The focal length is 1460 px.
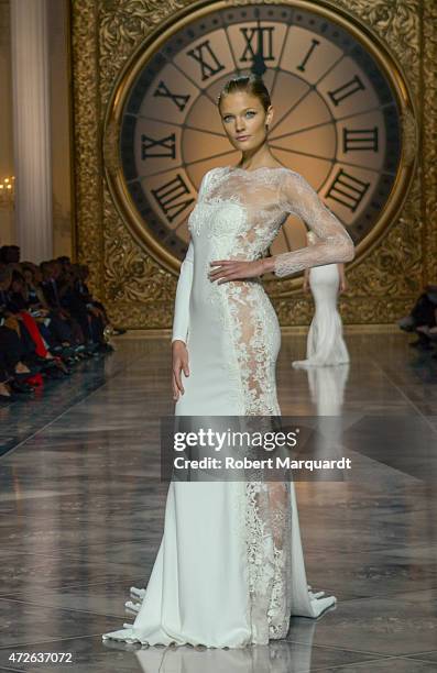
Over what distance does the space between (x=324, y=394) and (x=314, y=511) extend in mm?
4867

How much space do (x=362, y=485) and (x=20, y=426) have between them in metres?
3.20

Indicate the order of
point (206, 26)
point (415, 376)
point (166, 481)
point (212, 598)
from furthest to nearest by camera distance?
point (206, 26) → point (415, 376) → point (166, 481) → point (212, 598)

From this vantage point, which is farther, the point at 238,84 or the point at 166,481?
the point at 166,481

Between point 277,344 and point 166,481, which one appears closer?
point 277,344

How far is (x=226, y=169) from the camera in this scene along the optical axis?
4.05m

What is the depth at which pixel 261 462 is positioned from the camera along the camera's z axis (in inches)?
155

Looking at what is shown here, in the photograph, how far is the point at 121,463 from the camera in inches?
288

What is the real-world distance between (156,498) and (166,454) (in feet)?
5.04

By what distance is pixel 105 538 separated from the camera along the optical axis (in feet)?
17.4

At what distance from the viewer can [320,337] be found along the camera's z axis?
13570mm

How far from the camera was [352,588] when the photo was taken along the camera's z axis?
442cm

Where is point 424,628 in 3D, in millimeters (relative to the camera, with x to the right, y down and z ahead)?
(549, 780, 3893)

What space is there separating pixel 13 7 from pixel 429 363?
8038 mm

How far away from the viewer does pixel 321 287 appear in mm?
13961

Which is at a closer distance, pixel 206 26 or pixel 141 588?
pixel 141 588

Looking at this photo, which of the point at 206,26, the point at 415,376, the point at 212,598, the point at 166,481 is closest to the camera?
the point at 212,598

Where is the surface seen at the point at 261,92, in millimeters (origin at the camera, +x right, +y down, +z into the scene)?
(117, -664, 3971)

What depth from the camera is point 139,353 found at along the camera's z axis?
1586cm

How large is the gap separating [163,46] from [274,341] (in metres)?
15.5

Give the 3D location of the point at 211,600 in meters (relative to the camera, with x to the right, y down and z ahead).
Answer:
(-0.02, 0.69, 3.81)

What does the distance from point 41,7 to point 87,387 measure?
8.24m

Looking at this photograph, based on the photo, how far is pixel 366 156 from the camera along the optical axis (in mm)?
19031
